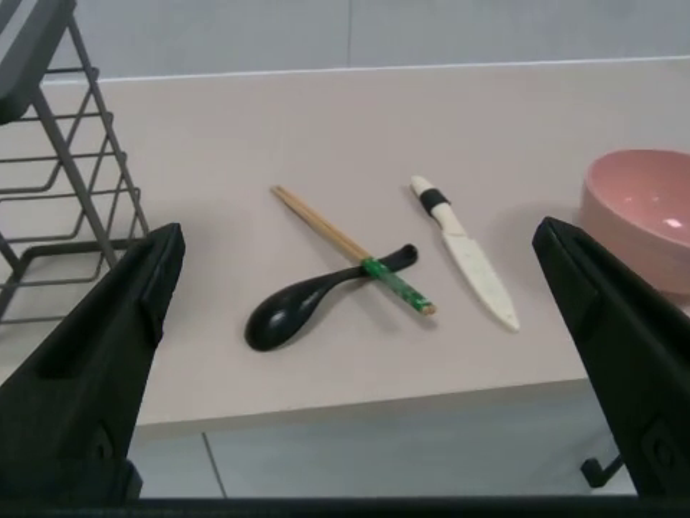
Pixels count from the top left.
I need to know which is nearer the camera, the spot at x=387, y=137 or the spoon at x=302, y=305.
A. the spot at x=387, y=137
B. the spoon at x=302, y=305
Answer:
B. the spoon at x=302, y=305
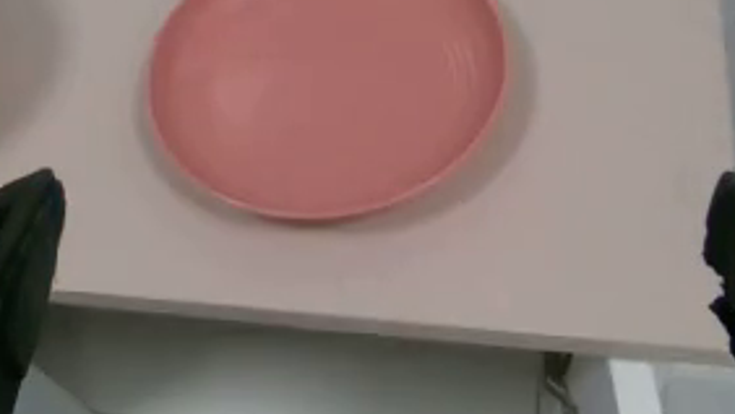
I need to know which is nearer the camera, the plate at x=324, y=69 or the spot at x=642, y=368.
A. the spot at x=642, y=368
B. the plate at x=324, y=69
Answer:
A. the spot at x=642, y=368
